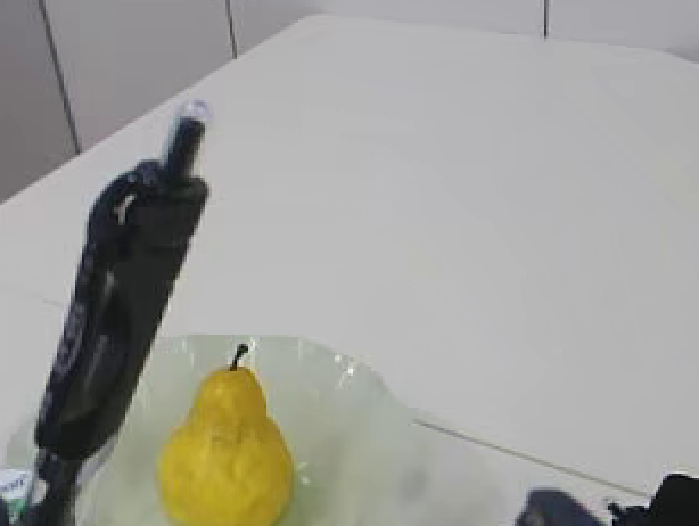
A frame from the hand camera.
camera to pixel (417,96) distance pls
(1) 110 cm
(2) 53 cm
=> 1
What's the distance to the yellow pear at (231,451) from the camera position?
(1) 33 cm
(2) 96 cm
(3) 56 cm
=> 3
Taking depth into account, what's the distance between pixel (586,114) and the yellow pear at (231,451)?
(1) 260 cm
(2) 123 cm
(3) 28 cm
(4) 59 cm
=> 4
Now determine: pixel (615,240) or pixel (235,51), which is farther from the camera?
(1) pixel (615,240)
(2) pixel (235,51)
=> 2
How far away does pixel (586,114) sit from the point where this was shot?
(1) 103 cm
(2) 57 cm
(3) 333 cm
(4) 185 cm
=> 1
